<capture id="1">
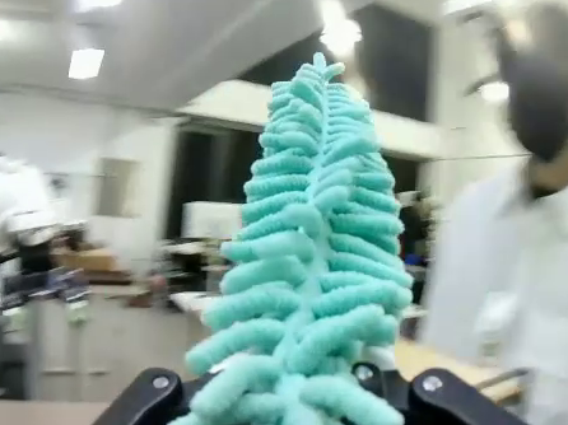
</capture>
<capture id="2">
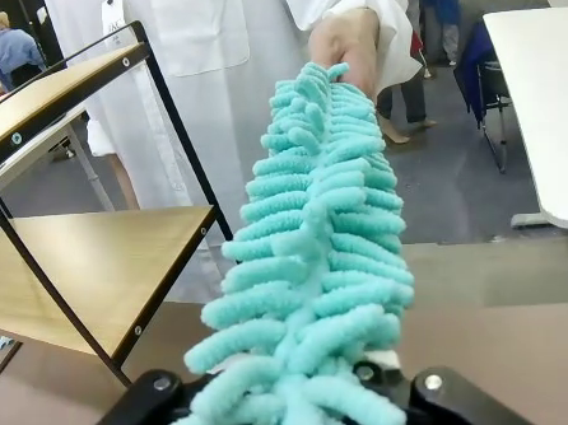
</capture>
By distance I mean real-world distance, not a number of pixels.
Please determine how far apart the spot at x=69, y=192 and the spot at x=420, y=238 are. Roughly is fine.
About 2.7 m.
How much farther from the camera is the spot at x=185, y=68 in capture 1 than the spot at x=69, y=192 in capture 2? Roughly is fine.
1.0 m.
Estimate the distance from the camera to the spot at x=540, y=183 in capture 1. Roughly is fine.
About 0.6 m.
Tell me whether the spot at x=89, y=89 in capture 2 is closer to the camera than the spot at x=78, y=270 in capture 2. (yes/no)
Yes.
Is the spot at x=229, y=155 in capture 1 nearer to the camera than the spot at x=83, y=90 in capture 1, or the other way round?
The spot at x=83, y=90 in capture 1.
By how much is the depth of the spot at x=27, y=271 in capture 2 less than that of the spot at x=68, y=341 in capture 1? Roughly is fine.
2.7 m.
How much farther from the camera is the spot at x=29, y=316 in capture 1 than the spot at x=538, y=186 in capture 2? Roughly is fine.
1.5 m.
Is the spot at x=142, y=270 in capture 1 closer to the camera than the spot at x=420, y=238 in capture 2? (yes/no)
No.
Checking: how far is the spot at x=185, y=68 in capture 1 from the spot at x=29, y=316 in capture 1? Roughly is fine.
About 3.0 m.
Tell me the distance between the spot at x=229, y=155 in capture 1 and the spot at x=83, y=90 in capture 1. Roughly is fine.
About 2.5 m.
